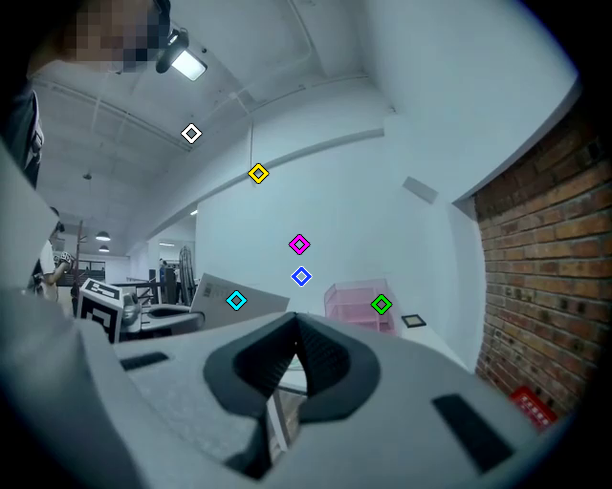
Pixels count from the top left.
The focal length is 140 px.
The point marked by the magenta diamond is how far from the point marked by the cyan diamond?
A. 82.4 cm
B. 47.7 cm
A
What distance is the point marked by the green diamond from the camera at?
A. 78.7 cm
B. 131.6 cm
A
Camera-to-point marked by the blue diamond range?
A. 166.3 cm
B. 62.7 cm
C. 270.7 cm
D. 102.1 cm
D
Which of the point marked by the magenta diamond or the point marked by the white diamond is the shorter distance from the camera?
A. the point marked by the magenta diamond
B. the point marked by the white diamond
A
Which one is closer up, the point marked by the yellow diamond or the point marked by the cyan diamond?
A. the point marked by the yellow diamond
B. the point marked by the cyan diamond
B
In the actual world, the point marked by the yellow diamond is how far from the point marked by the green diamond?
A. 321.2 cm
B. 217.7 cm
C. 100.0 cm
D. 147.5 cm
D
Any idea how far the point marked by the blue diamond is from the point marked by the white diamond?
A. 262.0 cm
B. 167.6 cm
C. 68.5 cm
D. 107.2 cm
A
